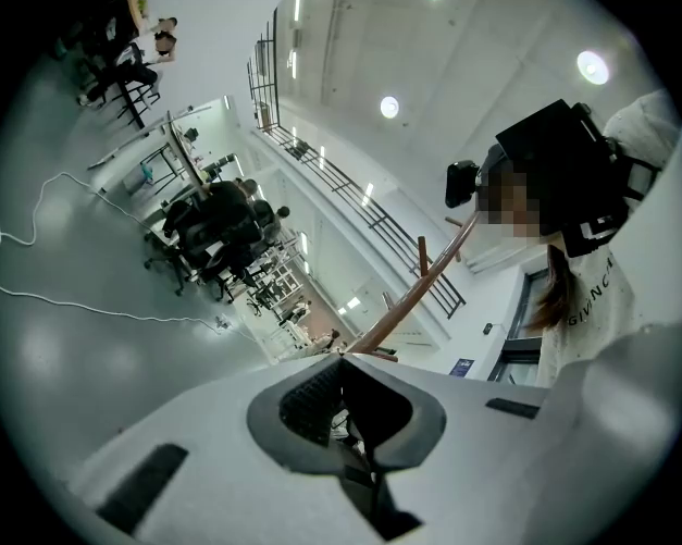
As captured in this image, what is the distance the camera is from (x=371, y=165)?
4.672 metres

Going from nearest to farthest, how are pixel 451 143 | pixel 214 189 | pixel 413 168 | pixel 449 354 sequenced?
pixel 214 189 → pixel 449 354 → pixel 451 143 → pixel 413 168

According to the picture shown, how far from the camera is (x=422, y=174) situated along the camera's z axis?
13.057ft

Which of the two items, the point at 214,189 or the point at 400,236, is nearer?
the point at 214,189

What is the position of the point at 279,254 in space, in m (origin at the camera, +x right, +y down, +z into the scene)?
(-1.214, -0.365, 3.091)

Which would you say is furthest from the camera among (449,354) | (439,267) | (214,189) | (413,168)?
(413,168)

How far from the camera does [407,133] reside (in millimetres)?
3573

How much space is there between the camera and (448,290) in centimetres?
337.3

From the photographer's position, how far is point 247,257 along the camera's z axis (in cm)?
243.7

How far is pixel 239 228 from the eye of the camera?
1.325m

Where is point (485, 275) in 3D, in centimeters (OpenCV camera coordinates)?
(367.0, 7.6, 338.2)

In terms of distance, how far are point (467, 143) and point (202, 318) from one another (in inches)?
226.19

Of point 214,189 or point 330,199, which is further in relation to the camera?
point 330,199

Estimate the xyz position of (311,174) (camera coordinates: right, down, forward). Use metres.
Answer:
(-0.697, -2.338, 3.550)

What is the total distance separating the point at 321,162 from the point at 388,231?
2.860m

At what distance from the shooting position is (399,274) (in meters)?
3.068

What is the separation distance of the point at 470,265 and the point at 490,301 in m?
1.525

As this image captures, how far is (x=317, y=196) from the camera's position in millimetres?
3485

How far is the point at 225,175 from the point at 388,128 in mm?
6589

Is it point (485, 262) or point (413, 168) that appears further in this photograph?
point (413, 168)

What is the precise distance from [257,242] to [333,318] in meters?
5.061

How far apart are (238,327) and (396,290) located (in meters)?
2.755

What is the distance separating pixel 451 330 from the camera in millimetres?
2852
